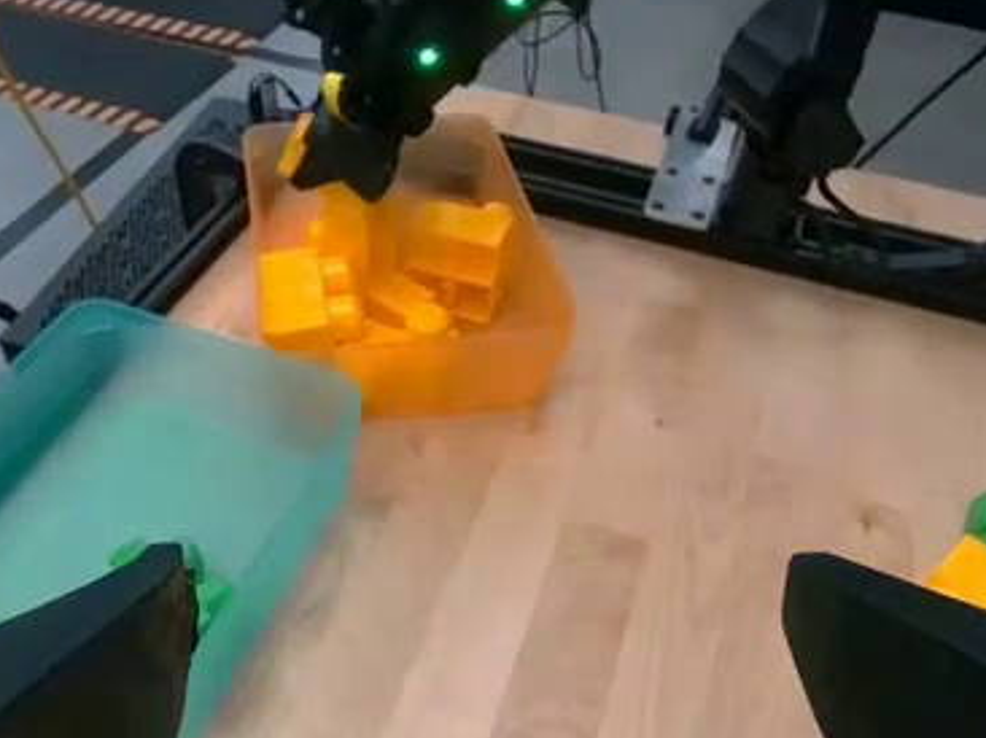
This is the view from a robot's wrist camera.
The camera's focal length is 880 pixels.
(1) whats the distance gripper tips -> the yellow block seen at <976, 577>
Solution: approximately 43.5 cm
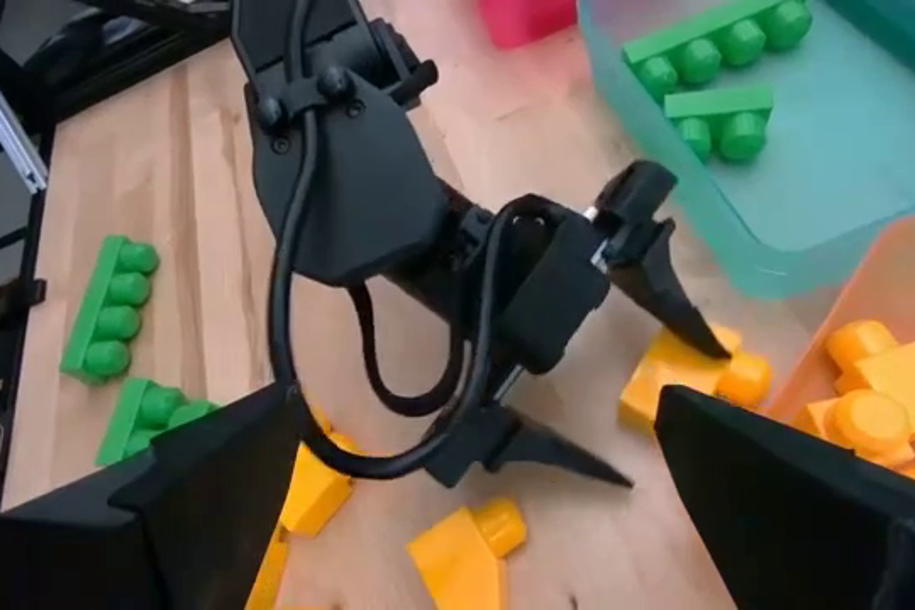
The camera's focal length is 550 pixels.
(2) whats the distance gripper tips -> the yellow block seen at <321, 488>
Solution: approximately 23.7 cm
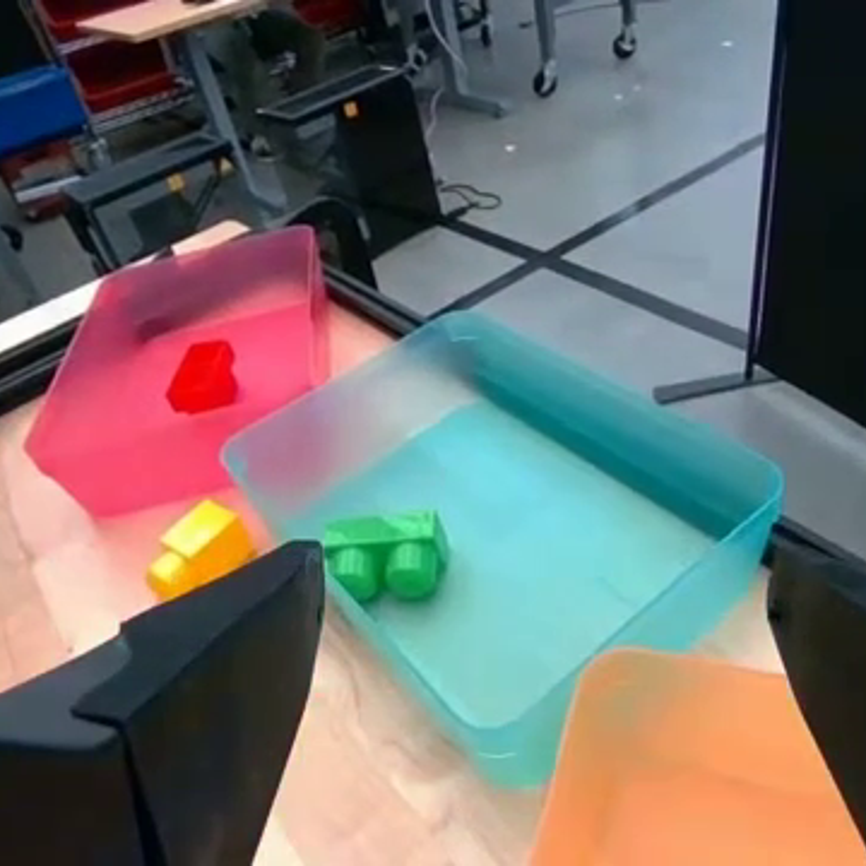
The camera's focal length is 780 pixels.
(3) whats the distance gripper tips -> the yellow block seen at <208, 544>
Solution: approximately 37.2 cm
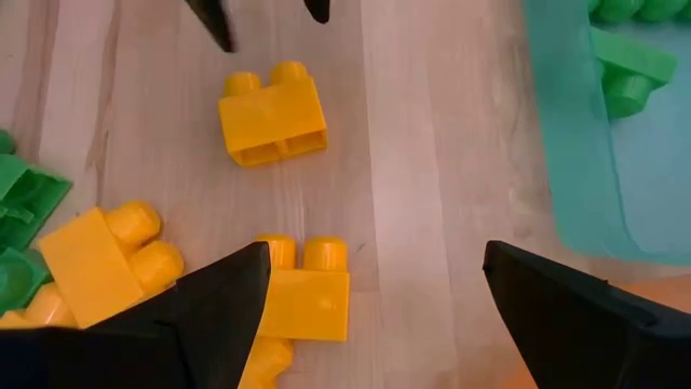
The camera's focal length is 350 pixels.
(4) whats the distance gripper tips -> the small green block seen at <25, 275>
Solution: approximately 22.7 cm
